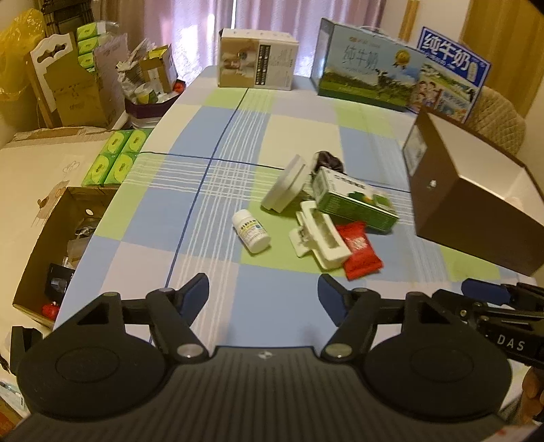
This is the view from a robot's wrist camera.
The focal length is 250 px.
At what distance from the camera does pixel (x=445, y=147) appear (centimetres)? 28.5cm
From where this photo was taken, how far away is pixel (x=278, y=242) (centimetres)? 30.1cm
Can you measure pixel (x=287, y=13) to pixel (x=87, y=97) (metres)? 1.161m
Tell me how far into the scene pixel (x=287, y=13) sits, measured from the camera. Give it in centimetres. 112.8cm
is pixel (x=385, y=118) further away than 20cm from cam Yes
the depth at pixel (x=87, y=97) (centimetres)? 79.3cm
